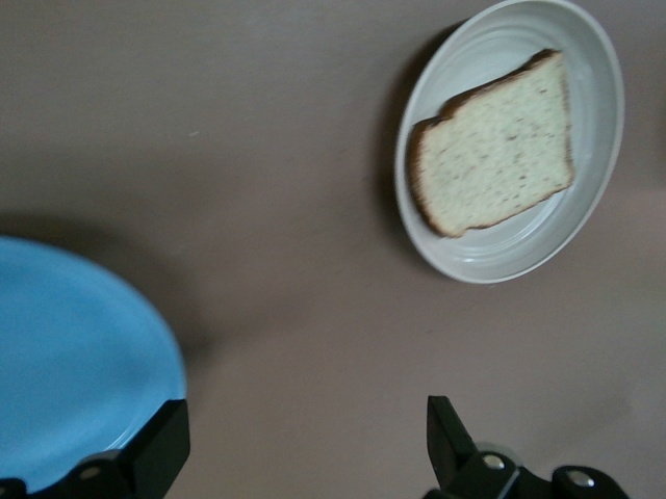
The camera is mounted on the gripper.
- If the gripper were to line up with the blue plate @ (74, 353), would it shift left or right? Tell me briefly.
- Left.
- Ignoring left-right and up-down, how far ahead of the fingers along the tool axis is the blue plate @ (74, 353)? Tell me briefly.
- Estimated 73 millimeters.
